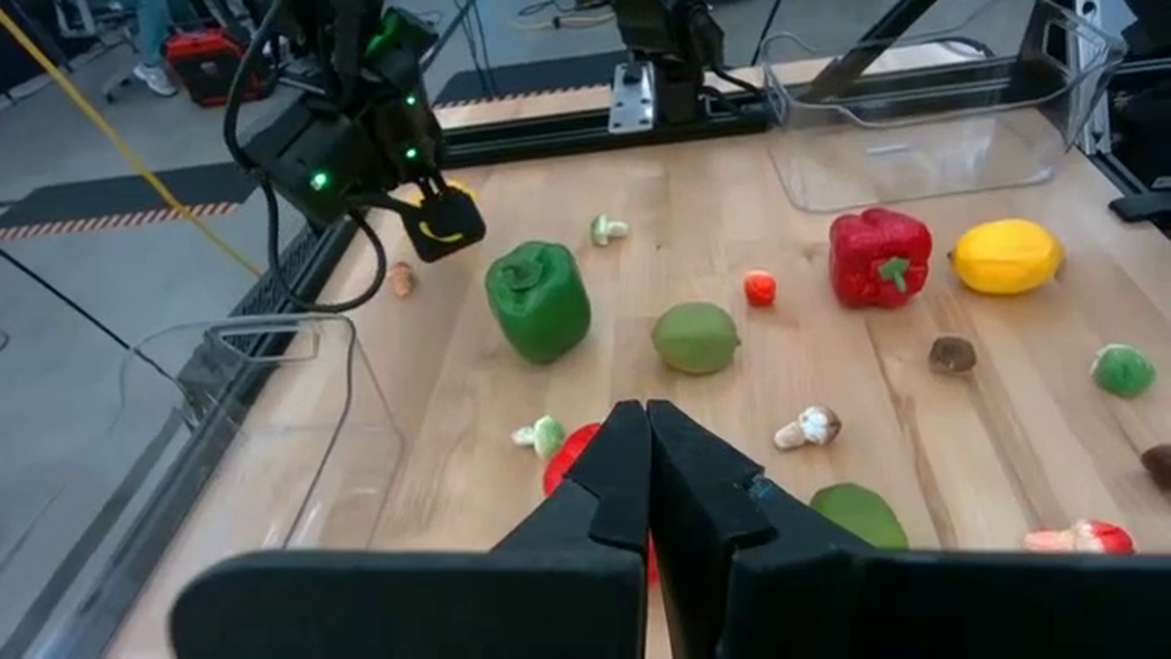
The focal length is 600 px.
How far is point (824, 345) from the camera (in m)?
0.433
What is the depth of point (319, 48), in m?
0.370
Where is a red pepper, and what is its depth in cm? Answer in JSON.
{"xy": [880, 240], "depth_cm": 41.9}
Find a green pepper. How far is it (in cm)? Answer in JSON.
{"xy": [538, 301], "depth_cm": 42.1}
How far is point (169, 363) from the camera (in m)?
0.422
